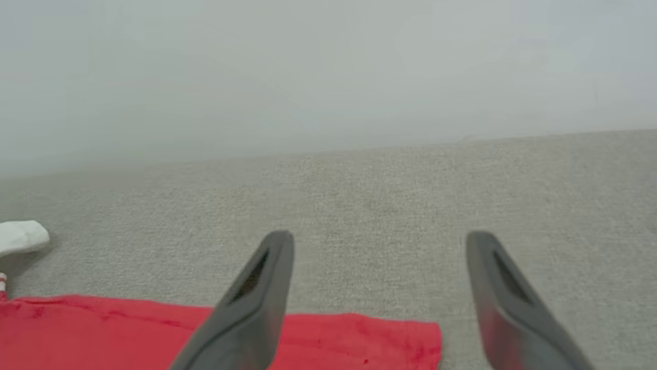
What's the distance between the pale wall seen at (339, 18) and the spot at pixel (13, 162)? No need to be exact. Say it as you would aloud. Answer: Fifty-four centimetres
Which lies at the greater depth: the spot at pixel (477, 4) or the spot at pixel (300, 101)? Answer: The spot at pixel (300, 101)
How far is it from the spot at pixel (612, 81) over to the spot at pixel (223, 364)? No need to be exact. Say it as you would aloud. Answer: Fifty-seven centimetres
